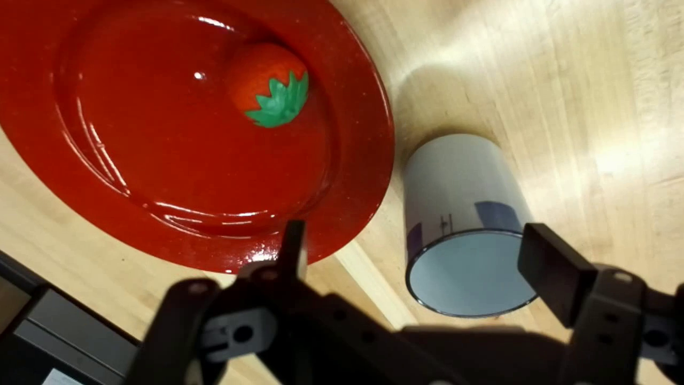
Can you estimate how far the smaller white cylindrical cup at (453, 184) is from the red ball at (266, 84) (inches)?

4.4 in.

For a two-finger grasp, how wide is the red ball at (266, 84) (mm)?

44 mm.

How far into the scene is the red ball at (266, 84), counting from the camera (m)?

0.204 m.

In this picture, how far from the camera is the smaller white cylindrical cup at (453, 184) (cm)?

21.0 cm.

